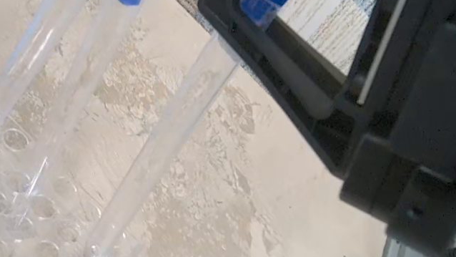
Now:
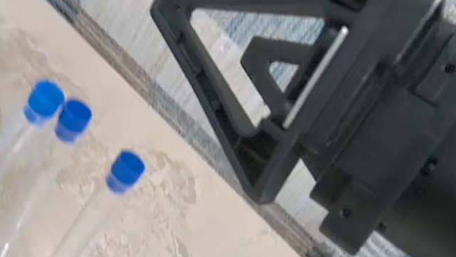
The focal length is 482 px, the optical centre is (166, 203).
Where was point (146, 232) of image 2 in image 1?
[202, 161]
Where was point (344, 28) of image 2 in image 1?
moved
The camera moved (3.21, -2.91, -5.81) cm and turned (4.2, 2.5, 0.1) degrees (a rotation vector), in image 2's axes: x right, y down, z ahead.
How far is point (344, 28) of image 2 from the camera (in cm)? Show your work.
In image 1: it moved, so can't triangulate
Estimated depth ~ 13.1 cm
